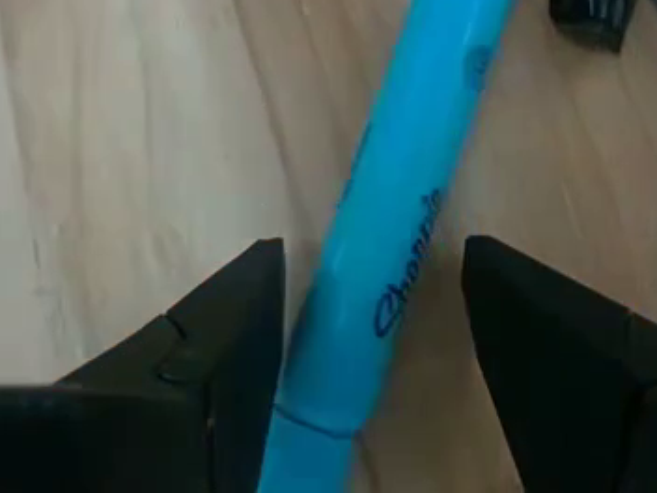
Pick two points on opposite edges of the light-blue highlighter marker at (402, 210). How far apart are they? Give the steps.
Physical size ≈ 1.6 cm
Endpoints: (346, 191), (434, 221)
Size in the image = √((434 − 346)² + (221 − 191)²) = 93 px
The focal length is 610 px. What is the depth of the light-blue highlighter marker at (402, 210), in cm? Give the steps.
Depth = focal length × physical size ÷ size in the image = 610 × 1.6 ÷ 93 = 10.5 cm
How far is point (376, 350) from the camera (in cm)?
9.8
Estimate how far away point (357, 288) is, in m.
0.098
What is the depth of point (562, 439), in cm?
7.3
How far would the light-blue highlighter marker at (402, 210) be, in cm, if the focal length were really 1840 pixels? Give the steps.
Depth = focal length × physical size ÷ size in the image = 1840 × 1.6 ÷ 93 = 31.7 cm
